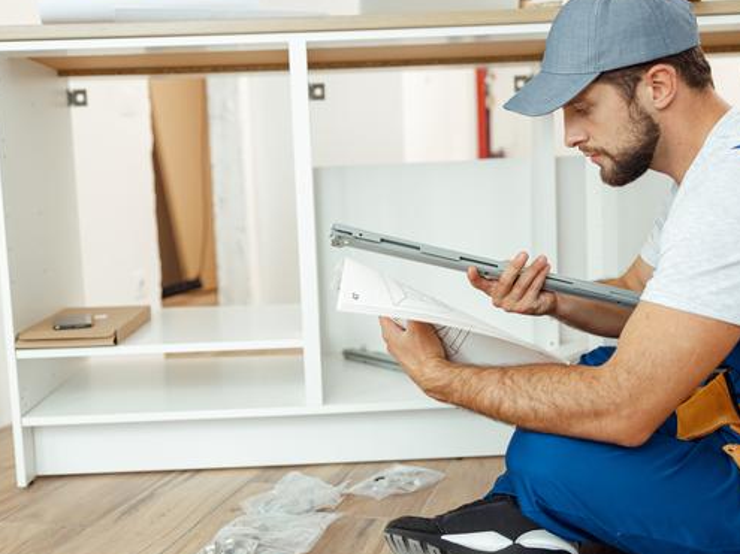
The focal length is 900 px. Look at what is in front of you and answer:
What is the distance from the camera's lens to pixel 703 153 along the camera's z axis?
1.03 meters

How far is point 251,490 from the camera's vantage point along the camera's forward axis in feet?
5.41

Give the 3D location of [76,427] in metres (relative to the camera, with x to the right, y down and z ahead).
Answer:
(-0.58, 0.30, 1.77)

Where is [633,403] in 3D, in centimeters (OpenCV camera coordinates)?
(29, 14, 101)

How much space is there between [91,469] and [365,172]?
93cm

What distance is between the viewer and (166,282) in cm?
507

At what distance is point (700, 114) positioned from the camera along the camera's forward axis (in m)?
1.11

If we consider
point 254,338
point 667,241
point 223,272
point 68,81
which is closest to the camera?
point 667,241

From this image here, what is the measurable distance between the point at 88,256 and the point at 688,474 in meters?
2.36

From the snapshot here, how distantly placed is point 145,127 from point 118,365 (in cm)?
146

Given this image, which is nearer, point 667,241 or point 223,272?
point 667,241

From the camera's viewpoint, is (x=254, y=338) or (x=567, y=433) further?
(x=254, y=338)

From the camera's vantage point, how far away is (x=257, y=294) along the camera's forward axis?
3.92 metres

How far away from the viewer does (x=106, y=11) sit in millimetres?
1576

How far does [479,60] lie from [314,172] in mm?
469

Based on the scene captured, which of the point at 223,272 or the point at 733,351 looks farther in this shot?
the point at 223,272

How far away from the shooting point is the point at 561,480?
3.62 ft

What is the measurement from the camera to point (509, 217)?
215cm

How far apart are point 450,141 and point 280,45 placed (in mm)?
2535

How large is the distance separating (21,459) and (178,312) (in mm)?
579

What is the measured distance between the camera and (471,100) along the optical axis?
4.35 m

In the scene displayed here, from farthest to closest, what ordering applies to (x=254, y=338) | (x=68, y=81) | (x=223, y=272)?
(x=223, y=272) → (x=68, y=81) → (x=254, y=338)

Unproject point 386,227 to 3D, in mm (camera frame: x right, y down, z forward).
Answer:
(40, -121, 2205)
